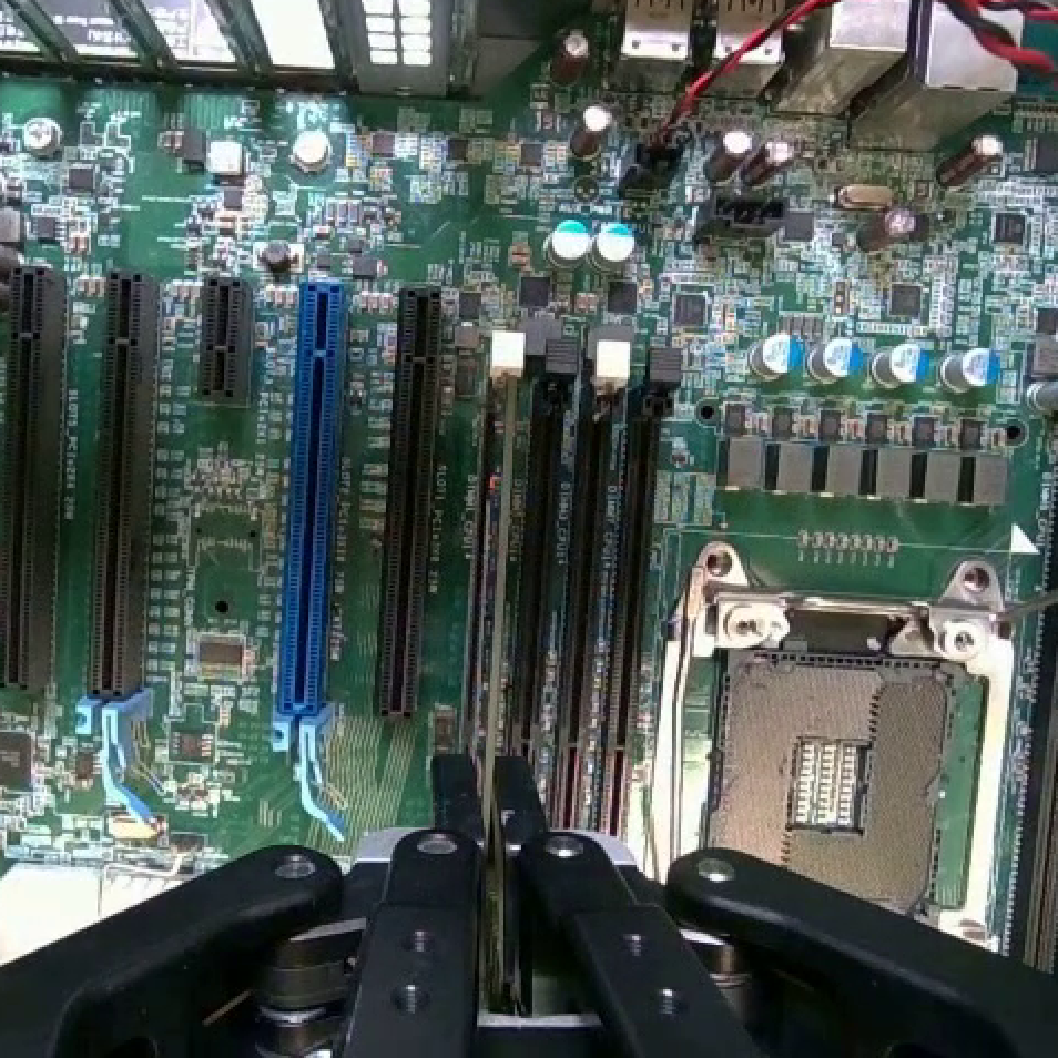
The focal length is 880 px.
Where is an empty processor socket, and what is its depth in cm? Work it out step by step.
Location: (839, 757)
Opposite edges: (717, 756), (930, 788)
Apparent size = √((930 − 717)² + (788 − 756)²) = 215 px
True size ≈ 4.8 cm
Distance = focal length × true size ÷ apparent size = 880 × 4.8 ÷ 215 = 19.6 cm
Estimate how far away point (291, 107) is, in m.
0.187
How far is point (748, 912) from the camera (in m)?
0.095
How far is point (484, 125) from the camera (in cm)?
18.7
